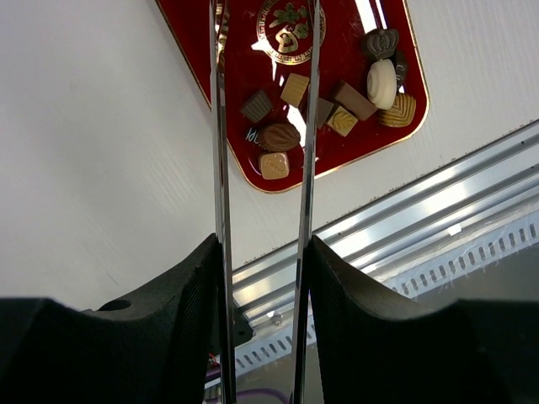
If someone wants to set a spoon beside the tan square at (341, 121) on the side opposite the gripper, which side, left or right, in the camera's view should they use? right
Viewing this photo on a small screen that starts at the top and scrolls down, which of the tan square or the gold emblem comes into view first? the gold emblem
